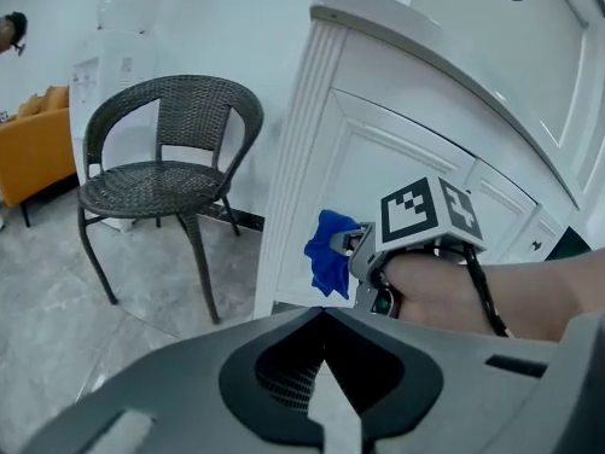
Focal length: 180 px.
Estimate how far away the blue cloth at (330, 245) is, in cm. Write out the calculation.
True size ≈ 13.3 cm
Endpoints: (323, 292), (335, 213)
Size in pixels = √((335 - 323)² + (292 - 213)²) = 80 px
Distance from the camera = focal length × true size / size in pixels = 180 × 13.3 / 80 = 29.9 cm
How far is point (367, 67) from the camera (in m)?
0.21
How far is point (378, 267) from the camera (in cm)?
15.9
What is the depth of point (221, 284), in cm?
62.1
